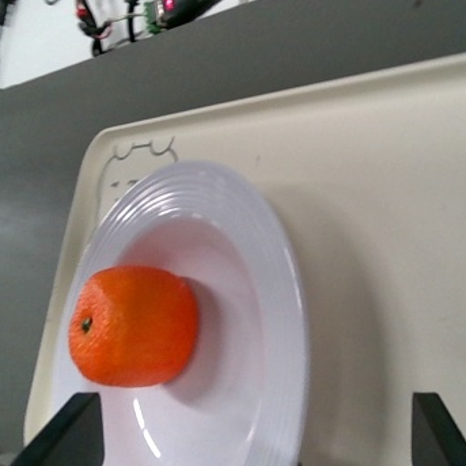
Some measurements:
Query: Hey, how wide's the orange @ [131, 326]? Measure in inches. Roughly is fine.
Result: 3 inches
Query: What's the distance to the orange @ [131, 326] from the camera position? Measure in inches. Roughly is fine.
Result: 11 inches
